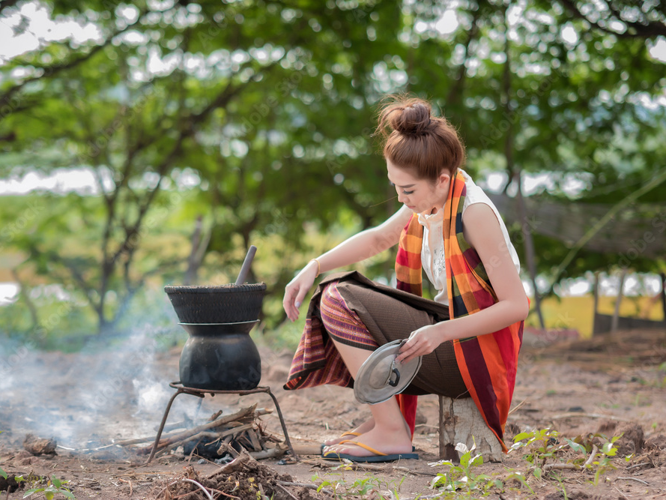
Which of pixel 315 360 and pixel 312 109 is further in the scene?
pixel 312 109

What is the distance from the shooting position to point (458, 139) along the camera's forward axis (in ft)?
7.98

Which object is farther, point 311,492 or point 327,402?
point 327,402

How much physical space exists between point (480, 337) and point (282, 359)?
258 centimetres

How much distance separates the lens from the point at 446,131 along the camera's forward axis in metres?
2.36

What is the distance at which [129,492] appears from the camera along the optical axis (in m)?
2.14

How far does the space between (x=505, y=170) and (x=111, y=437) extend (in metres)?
5.93

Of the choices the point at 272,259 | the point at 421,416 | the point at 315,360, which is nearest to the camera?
the point at 315,360

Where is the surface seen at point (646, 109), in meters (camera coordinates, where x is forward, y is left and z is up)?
(7.17, -3.93, 1.75)

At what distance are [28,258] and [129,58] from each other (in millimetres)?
2926

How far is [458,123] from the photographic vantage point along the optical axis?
22.1ft

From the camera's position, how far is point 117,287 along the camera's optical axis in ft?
24.4

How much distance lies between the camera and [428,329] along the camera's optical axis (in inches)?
85.3

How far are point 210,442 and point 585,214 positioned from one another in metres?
4.94

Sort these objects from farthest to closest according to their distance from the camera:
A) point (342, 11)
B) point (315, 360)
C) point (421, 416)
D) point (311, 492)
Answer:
point (342, 11) → point (421, 416) → point (315, 360) → point (311, 492)

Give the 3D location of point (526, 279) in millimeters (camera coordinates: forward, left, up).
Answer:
(7408, -2512, -380)

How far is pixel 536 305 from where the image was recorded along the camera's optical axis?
6.63m

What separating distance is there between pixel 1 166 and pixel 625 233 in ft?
25.2

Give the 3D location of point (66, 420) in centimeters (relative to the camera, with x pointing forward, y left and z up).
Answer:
(336, 161, -103)

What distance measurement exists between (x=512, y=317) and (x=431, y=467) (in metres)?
0.78

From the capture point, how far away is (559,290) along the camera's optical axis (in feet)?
23.6

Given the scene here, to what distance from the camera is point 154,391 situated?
3930 mm
